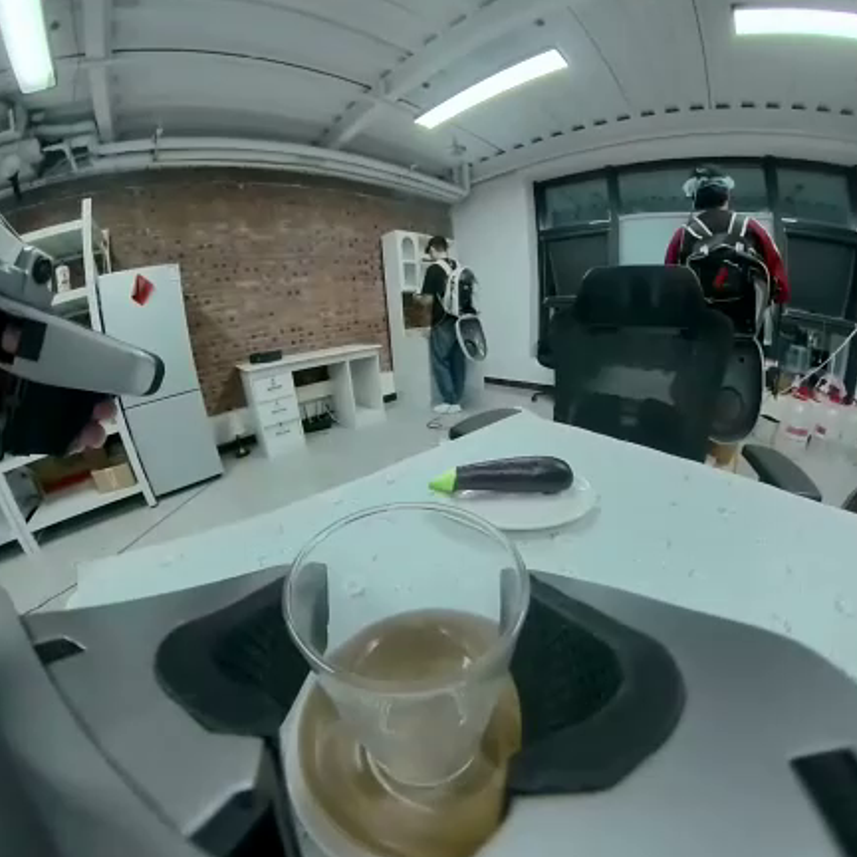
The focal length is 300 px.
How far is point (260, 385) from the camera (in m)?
2.150
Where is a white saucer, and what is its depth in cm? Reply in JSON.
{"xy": [504, 510], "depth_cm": 30.5}
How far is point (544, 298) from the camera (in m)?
3.387
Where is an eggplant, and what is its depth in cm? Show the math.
Position in the image: (526, 475)
Edge pixels: (441, 475), (572, 475)
Apparent size = 572 - 441 = 131 px
True size ≈ 14.6 cm
Distance = focal length * true size / apparent size = 300 * 14.6 / 131 = 33.4 cm
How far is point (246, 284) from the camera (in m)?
2.363
